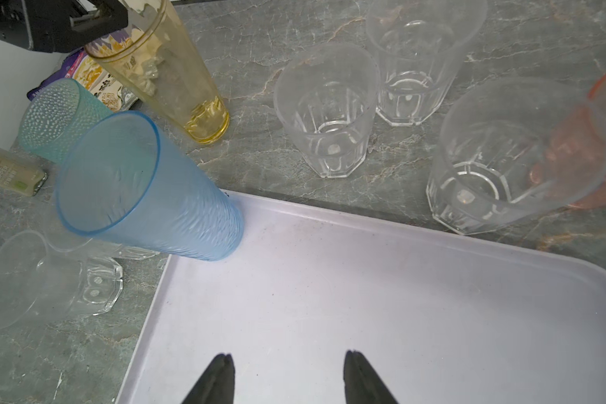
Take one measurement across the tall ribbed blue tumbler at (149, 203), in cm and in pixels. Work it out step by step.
Actual size ≈ 7.3 cm
Edges: (141, 247), (164, 135)
Apparent size = √((164 − 141)² + (247 − 135)²) = 114 px
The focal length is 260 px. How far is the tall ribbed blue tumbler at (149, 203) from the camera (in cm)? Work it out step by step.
Distance = focal length × actual size / apparent size = 260 × 7.3 / 114 = 16.6 cm
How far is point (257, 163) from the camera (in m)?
0.311
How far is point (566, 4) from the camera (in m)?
0.263
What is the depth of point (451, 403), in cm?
19.6
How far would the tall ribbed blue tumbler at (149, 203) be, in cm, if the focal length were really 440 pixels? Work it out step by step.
Distance = focal length × actual size / apparent size = 440 × 7.3 / 114 = 28.2 cm
